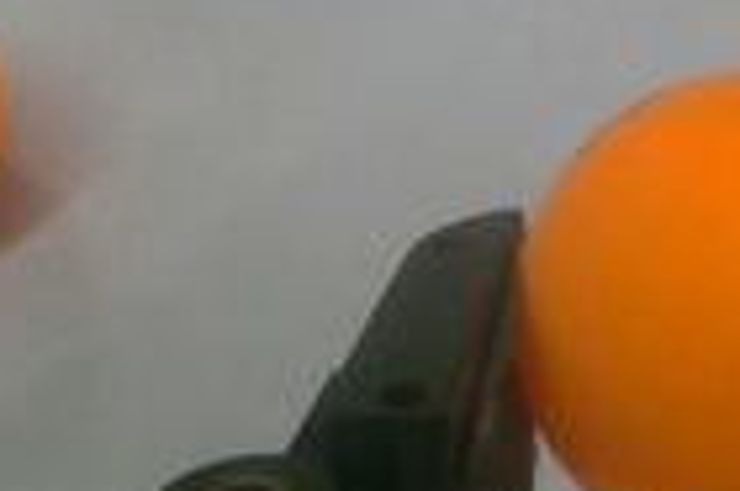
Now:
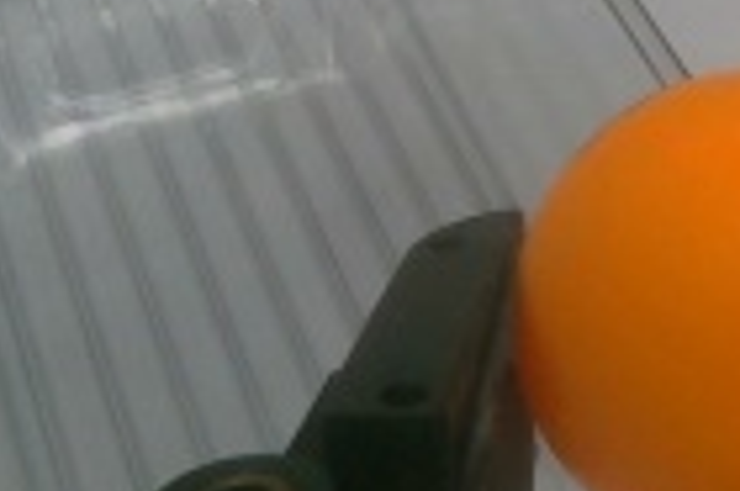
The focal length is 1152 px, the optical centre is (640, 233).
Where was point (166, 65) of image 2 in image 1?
out of view
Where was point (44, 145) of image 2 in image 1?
out of view
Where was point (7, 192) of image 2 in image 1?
out of view
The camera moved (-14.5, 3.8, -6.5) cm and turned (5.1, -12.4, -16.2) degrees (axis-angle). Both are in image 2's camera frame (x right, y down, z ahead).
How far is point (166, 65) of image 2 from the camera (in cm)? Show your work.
Same point in image 1: out of view, so can't triangulate
Estimated depth ≈ 22.4 cm
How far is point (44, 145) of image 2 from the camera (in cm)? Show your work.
Same point in image 1: out of view, so can't triangulate
Estimated depth ≈ 21.1 cm
